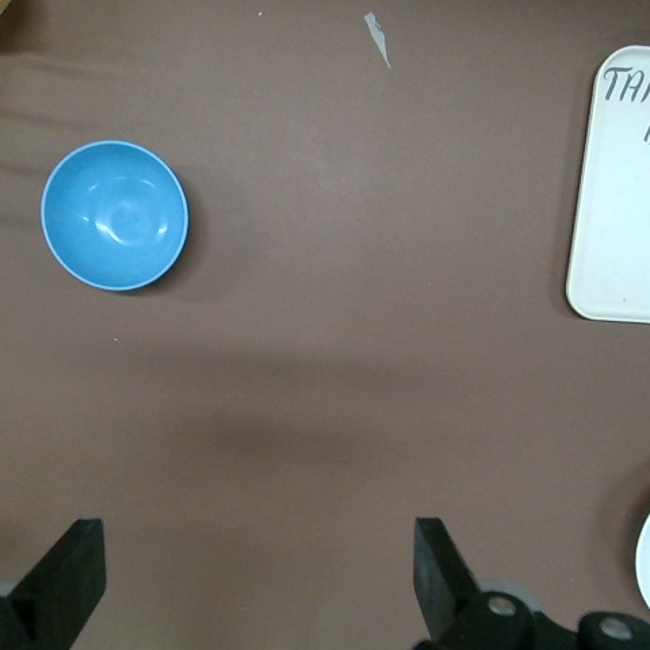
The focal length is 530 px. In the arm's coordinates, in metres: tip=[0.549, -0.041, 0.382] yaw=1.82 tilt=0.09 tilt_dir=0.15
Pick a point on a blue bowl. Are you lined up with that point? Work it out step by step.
Blue bowl: pixel (115, 213)
Spot straight below the gripper: (287, 323)
Gap right in the image ~ -0.166 m
Gap up in the image ~ 0.114 m
Image right, in the arm's axes = (cos(yaw), sin(yaw)) = (cos(1.82), sin(1.82)) = (-0.247, 0.969)
Image up, in the arm's axes = (-sin(yaw), cos(yaw)) = (-0.969, -0.247)
Move = gap right * image right + gap up * image up = -0.166 * (-0.247, 0.969) + 0.114 * (-0.969, -0.247) = (-0.069, -0.189) m
Goal = tip + move = (0.549, -0.041) + (-0.069, -0.189) = (0.480, -0.230) m
Distance to move = sqrt((-0.069)**2 + (-0.189)**2) = 0.201 m
Lined up (within 0.02 m)? 0.201 >= 0.02, so no
